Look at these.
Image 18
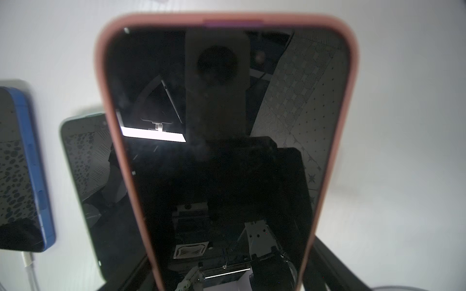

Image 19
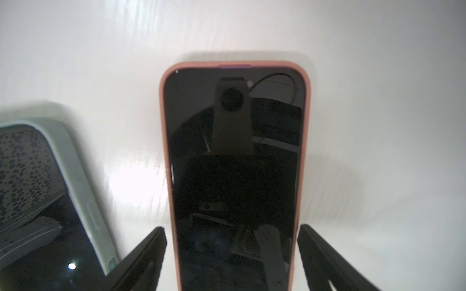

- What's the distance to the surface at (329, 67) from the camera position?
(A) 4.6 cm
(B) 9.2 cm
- B
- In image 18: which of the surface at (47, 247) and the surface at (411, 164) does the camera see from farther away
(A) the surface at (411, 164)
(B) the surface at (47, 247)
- B
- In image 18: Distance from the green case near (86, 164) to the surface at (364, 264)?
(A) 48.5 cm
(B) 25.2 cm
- B
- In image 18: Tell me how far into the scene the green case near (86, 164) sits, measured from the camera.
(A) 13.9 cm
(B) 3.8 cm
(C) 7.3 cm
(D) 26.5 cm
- A
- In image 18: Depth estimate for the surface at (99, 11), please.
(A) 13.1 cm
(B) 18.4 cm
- A
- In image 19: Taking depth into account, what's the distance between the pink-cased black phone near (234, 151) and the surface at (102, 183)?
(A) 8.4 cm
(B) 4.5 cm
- A
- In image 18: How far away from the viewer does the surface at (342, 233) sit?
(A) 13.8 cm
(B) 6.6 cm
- A
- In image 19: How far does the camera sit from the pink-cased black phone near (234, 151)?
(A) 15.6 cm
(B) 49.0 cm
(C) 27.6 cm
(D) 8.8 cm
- D
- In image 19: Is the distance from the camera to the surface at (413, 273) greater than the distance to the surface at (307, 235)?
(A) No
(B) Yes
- B
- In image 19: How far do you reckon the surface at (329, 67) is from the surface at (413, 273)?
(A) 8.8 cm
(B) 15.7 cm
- B
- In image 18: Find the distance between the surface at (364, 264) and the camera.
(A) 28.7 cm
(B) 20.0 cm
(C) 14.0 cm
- C
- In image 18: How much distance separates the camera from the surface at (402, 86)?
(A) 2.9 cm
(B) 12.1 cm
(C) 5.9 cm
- B
